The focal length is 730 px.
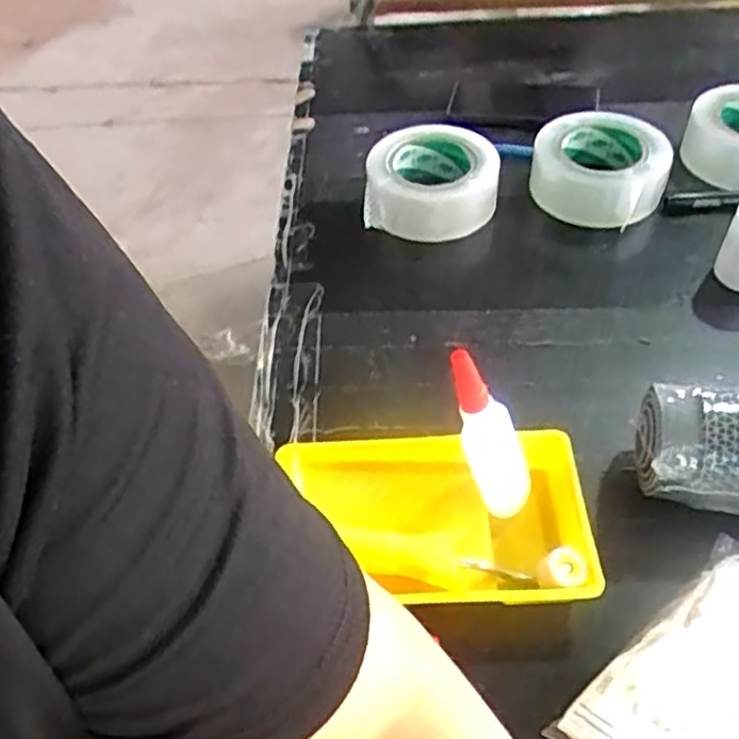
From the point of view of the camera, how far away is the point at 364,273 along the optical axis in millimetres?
727

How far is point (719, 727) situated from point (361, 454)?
26.7cm

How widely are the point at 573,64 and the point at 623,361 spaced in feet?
1.670

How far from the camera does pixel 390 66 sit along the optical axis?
100.4 centimetres

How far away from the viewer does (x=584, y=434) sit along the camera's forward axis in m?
0.543

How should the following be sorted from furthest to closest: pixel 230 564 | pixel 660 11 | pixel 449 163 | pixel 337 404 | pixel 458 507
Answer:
pixel 660 11 → pixel 449 163 → pixel 337 404 → pixel 458 507 → pixel 230 564

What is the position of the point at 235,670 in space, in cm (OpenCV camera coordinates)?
(-3.8, 8.7, 21.0)

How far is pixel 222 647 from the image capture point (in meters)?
0.209

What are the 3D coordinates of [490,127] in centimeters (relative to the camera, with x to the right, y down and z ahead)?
(14.3, -28.6, 86.1)

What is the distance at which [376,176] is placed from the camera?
2.326ft

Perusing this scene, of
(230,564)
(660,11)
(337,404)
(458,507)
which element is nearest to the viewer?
(230,564)

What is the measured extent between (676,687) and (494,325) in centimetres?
31.2

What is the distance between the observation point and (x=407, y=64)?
969mm

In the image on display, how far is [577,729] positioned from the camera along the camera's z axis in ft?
1.306

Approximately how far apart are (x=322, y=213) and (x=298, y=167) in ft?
0.255

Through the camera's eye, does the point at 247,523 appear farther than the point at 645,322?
No

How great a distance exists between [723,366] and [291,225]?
0.415m

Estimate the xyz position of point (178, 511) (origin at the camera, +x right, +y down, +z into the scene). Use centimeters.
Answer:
(-5.2, 3.9, 19.9)

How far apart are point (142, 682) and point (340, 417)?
37.6cm

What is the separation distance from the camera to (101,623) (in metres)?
0.188

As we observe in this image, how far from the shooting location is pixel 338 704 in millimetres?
233

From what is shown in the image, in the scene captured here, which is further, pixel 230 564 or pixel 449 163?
pixel 449 163

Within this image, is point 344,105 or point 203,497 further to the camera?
point 344,105
